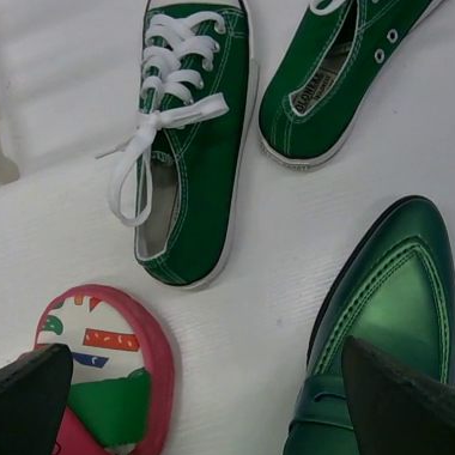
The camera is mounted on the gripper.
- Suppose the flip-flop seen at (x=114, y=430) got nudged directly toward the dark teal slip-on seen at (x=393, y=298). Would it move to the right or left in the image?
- Right.
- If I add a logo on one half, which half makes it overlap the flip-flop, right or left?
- Left.
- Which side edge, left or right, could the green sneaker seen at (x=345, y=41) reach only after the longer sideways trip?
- Left.
